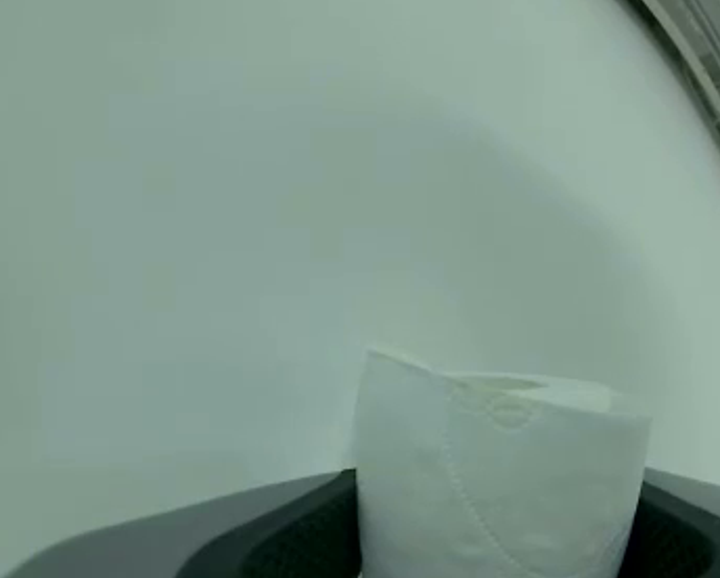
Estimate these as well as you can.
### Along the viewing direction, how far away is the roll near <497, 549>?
6 cm.

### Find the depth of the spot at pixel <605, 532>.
5 cm.

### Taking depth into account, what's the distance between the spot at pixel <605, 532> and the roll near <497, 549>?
3 cm.

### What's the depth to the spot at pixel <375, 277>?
17 cm.

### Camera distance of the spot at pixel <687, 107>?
65 cm.

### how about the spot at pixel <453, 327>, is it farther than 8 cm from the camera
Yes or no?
Yes.

